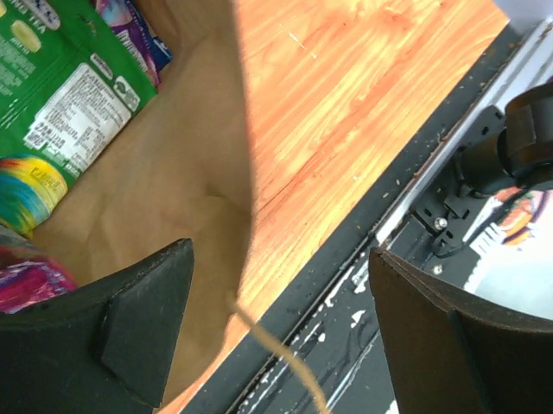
Q1. The paper bag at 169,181: left or right of the hand?
A1. left

Q2. how much further does the gripper need to advance to be level with the green packet at 73,85
A2. around 5.6 inches

Q3. How far does the green packet at 73,85 sit to either side of the jaws?
A3. 6.1 inches left

Q4. how far is the purple packet at 43,284 off the gripper centerline, left or right?
A4. 5.2 inches left

Q5. How far away does the purple packet at 43,284 sit from the point where this was shot?
A5. around 7.4 inches

